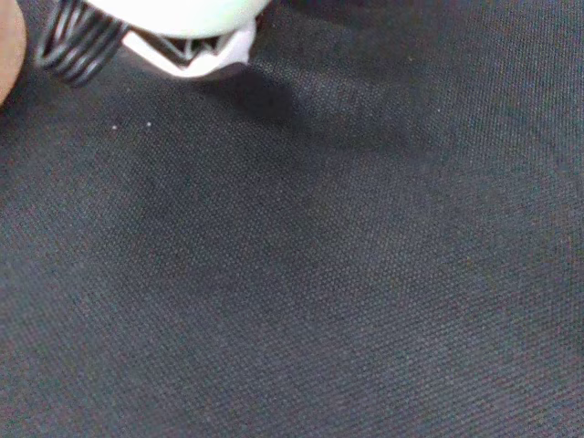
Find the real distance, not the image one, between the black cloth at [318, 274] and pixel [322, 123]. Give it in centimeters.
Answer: approx. 3.5 centimetres
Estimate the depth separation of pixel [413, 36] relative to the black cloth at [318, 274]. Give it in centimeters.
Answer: approx. 3.0 centimetres
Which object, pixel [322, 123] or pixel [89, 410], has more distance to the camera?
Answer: pixel [322, 123]
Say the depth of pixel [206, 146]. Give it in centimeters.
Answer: approx. 11.6 centimetres
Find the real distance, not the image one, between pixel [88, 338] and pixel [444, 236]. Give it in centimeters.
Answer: approx. 6.7 centimetres
